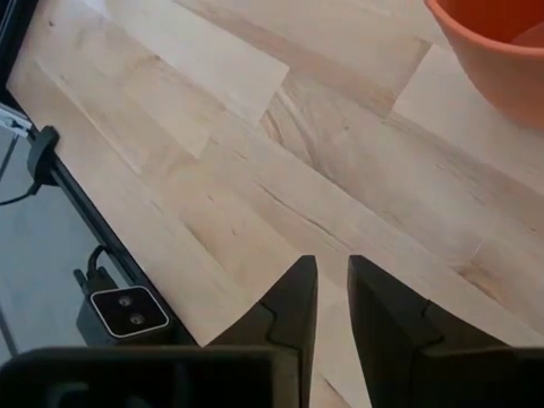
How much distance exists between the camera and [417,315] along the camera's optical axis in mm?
66

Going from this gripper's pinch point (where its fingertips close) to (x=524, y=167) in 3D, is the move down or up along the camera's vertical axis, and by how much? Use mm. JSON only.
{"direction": "up", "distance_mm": 36}

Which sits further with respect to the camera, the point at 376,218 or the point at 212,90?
the point at 212,90

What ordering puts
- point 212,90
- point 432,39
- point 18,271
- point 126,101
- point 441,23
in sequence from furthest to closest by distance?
point 18,271
point 126,101
point 212,90
point 432,39
point 441,23

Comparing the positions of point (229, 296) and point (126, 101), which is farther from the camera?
point (126, 101)

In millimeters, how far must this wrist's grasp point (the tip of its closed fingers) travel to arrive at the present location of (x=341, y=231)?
104

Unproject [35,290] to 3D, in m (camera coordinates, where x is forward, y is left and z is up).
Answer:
(2.102, 1.297, -0.479)

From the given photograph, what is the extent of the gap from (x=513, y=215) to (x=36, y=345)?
2.444 meters

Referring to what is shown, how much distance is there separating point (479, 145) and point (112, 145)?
1.015 feet

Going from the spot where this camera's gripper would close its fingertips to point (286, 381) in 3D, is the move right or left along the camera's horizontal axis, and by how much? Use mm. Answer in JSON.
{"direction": "left", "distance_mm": 17}

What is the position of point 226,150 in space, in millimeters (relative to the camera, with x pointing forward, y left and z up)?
(269, 33, 39)

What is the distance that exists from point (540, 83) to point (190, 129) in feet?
0.799

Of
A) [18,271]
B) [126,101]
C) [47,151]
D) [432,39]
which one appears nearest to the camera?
[432,39]

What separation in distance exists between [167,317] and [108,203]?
0.444 ft

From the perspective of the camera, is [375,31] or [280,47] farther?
[280,47]

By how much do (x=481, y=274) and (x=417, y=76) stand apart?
0.358 ft

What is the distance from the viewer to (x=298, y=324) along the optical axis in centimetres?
6.4

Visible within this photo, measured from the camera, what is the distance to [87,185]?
36.9 cm

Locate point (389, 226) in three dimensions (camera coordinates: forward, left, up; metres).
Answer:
(0.194, -0.064, -0.012)

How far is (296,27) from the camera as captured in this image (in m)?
0.245

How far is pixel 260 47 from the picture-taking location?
26.1 centimetres

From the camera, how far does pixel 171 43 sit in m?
0.318

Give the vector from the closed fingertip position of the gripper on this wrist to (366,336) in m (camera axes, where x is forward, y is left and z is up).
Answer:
(-0.024, -0.003, -0.012)

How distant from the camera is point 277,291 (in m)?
0.079

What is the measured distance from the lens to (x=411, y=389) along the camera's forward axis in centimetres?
6.0

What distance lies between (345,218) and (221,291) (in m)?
0.106

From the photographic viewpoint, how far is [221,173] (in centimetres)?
27.0
